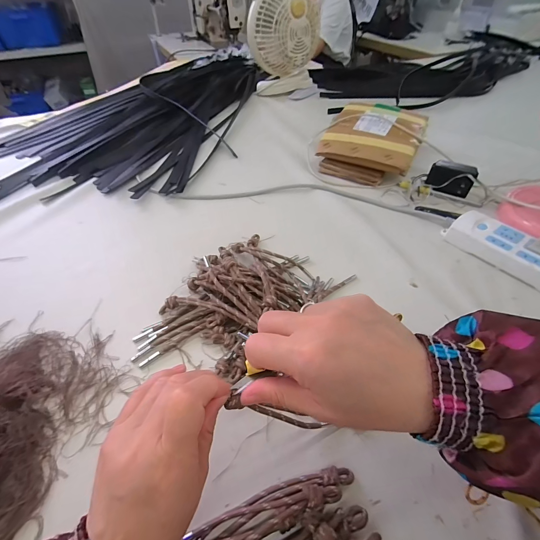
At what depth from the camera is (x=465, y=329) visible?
0.645ft

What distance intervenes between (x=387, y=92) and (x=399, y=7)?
54.94 inches

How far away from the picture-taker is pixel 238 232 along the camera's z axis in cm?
47.4

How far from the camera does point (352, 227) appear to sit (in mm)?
467

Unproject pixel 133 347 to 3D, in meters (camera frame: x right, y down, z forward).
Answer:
(-0.160, 0.091, 0.334)

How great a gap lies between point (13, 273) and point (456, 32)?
7.196 ft

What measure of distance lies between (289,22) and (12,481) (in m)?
1.044

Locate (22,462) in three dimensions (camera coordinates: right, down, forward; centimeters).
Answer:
(-21.4, 16.7, 24.6)

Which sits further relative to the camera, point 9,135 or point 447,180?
point 9,135

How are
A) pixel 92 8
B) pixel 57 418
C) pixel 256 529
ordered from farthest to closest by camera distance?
pixel 92 8, pixel 57 418, pixel 256 529

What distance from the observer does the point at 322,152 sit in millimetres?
596

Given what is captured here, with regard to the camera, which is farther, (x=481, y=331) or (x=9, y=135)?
(x=9, y=135)

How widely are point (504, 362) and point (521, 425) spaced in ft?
0.100

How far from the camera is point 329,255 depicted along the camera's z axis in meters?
0.433

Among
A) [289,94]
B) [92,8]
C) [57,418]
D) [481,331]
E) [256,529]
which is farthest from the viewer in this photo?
[92,8]

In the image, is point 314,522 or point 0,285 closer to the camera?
point 314,522

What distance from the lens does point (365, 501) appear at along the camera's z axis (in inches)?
9.30

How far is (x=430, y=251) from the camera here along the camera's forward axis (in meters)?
0.433

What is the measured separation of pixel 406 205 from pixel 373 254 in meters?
0.172

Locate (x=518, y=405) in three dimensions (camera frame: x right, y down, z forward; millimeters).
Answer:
(127, 69, 145)

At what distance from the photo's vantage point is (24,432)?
0.840 feet

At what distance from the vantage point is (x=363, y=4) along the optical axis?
6.164 ft

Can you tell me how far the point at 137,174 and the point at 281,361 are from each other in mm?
572
